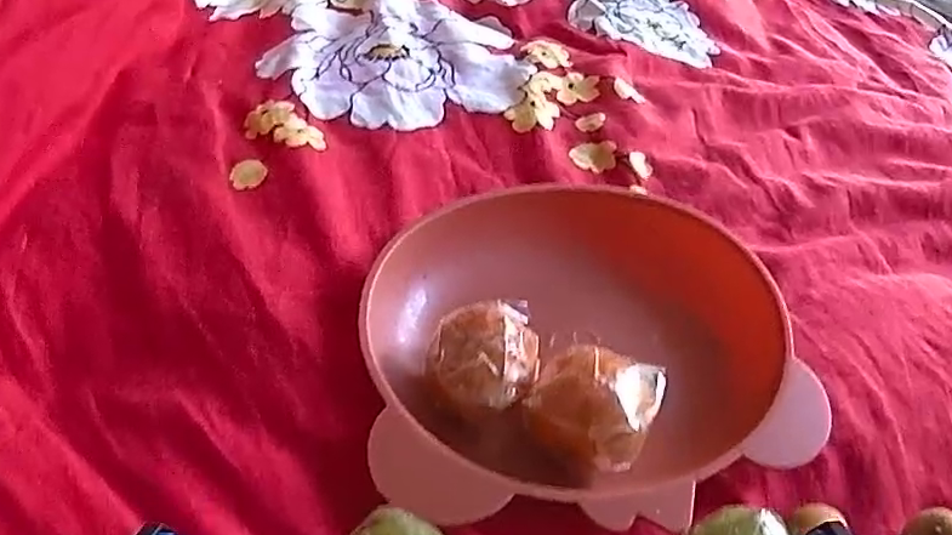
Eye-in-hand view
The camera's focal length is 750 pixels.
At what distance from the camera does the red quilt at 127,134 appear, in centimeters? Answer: approximately 32.4 centimeters
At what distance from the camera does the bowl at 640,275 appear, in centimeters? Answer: approximately 29.8 centimeters
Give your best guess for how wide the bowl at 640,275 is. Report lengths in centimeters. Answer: approximately 15.5 centimeters
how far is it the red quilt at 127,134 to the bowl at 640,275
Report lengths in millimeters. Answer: approximately 248 millimeters
